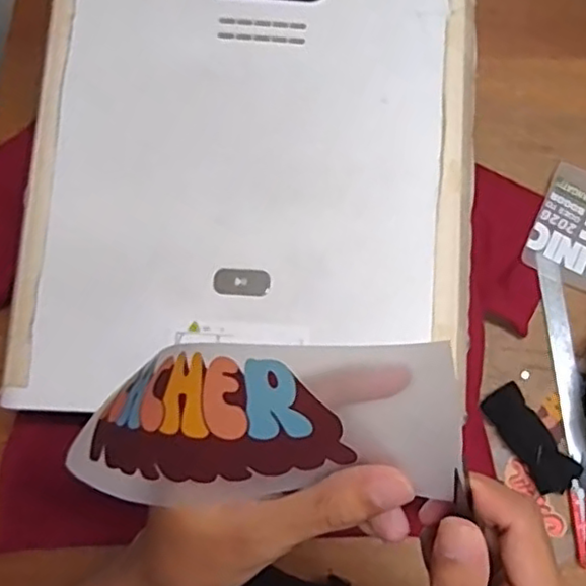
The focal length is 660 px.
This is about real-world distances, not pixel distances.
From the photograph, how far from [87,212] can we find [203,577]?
44.4cm

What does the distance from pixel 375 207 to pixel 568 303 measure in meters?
0.30

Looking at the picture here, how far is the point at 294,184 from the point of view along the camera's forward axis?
619 mm

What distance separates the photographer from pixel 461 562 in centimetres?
22.0

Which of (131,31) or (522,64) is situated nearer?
(131,31)

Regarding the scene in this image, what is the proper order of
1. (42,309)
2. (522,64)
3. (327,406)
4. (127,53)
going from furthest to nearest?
(522,64) > (127,53) > (42,309) > (327,406)

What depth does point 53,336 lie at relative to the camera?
60.2 cm

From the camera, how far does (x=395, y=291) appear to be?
0.58 metres

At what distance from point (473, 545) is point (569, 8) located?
0.84 meters

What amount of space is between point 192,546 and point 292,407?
7.3 centimetres

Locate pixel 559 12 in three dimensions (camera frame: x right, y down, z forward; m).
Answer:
(0.347, -0.361, 0.856)

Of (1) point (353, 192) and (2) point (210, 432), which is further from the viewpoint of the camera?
(1) point (353, 192)

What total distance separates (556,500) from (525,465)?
0.05 metres

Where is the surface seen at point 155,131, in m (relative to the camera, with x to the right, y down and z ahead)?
(-0.122, -0.146, 0.647)

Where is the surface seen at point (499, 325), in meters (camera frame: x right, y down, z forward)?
(0.239, 0.039, 0.740)

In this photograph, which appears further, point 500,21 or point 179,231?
point 500,21

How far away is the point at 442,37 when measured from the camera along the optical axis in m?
0.65

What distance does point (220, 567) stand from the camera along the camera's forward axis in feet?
0.82

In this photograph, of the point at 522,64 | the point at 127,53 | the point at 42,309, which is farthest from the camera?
the point at 522,64

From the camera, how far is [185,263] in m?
0.61

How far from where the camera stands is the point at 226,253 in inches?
23.96

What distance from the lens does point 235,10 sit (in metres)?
0.67

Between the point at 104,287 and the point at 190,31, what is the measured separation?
0.26 meters
